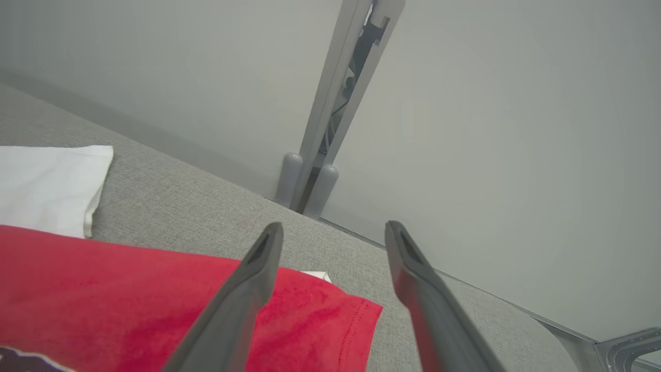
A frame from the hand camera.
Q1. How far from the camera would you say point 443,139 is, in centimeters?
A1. 42.0 centimeters

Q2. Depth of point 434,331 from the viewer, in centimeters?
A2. 6.3 centimeters

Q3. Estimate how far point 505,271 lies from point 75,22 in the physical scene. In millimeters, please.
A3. 971 millimeters

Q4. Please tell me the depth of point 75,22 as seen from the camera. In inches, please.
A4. 15.9 inches

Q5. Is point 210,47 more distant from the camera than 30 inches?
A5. no

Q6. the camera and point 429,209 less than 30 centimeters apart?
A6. no

